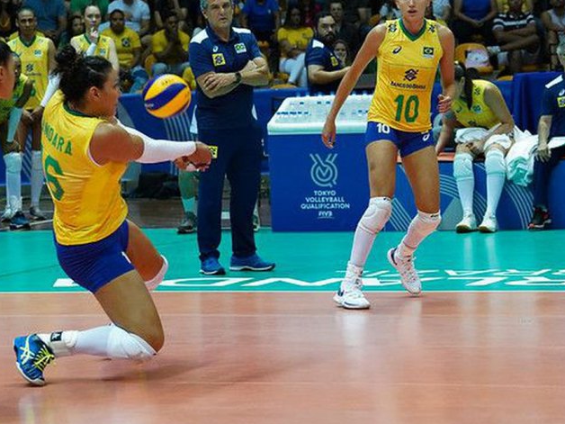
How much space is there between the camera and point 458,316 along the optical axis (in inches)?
271

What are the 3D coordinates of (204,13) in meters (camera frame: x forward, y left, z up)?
(9.01, 0.56, 1.44)

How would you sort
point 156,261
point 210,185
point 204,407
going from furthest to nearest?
point 210,185 → point 156,261 → point 204,407

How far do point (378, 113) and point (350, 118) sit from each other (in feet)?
14.2

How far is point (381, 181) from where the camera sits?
23.9 feet

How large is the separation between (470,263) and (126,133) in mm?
4321

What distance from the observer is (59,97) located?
18.8 ft

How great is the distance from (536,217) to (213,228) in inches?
135

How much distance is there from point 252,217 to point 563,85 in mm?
3692

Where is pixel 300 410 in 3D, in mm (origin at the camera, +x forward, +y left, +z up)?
(4777, -68, -765)

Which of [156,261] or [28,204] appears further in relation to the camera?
[28,204]

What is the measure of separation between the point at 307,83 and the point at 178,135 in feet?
5.73

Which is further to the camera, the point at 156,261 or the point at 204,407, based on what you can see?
the point at 156,261

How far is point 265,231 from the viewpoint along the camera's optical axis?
11.9 m

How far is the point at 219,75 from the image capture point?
889 cm

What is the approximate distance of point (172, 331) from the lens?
6.69 metres

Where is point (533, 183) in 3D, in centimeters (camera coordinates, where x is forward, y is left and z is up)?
(1122, -228, 26)

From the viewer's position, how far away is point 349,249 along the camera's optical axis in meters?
10.4

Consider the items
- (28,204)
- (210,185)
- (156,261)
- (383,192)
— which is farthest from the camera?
(28,204)

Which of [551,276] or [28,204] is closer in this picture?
[551,276]

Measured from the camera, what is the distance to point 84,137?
216 inches

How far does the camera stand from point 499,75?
1468 cm

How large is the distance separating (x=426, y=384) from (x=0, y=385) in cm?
185
